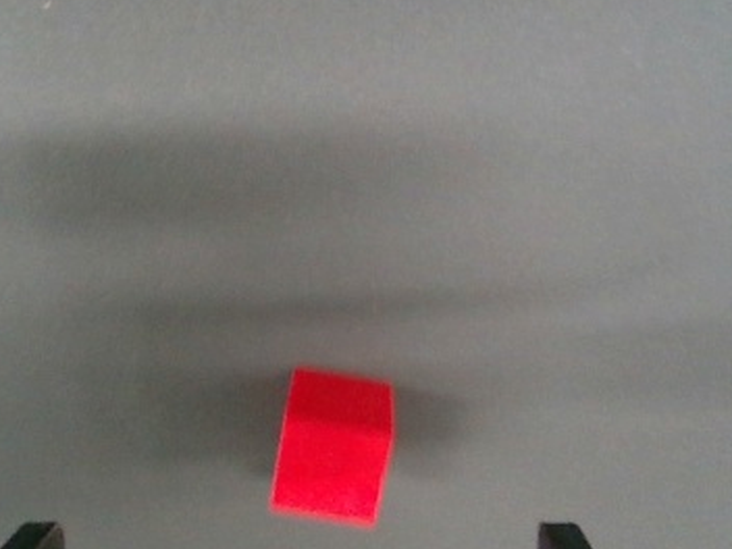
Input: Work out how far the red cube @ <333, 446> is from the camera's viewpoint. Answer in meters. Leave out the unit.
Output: 0.25
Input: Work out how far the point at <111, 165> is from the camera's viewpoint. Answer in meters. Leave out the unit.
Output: 0.26
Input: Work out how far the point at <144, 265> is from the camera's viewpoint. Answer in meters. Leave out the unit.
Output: 0.27
